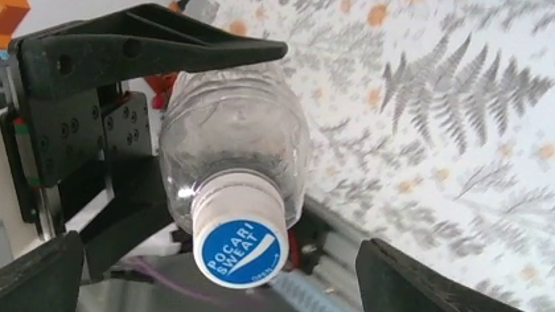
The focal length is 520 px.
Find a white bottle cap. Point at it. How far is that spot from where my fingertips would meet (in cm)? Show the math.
Where the fingertips would meet: pixel (218, 246), depth ≈ 14.9 cm
White bottle cap: pixel (241, 246), depth ≈ 15.8 cm
Ahead = object depth - fingertip depth = 15.8 - 14.9 = 0.9 cm
Right of the fingertips ≈ 0.7 cm
Down from the fingertips ≈ 0.1 cm
Distance = √(ahead² + right² + down²) = √(0.9² + 0.7² + 0.1²) = 1.1 cm
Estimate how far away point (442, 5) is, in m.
0.460
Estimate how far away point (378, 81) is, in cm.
52.0
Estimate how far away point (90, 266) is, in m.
0.225
